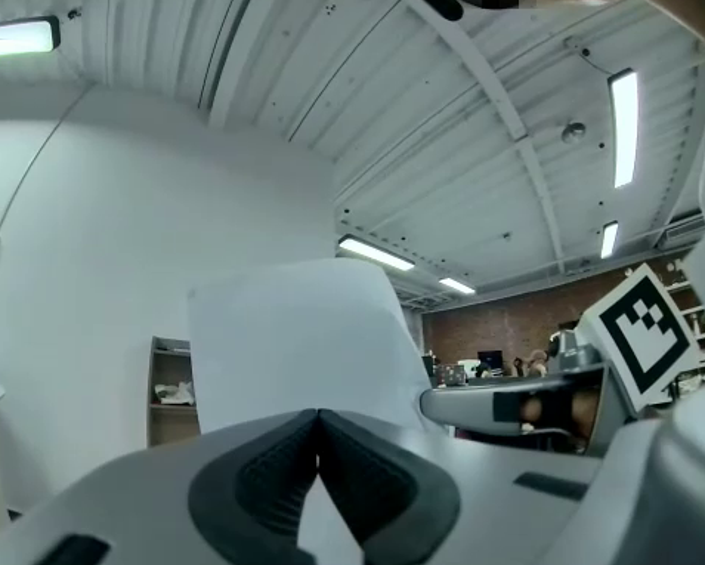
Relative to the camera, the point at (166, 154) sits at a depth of 37.5 in.
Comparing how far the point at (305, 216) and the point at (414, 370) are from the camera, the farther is the point at (305, 216).
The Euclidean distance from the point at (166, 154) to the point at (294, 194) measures 34.3 in.
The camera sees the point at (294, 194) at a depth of 58.9 in.
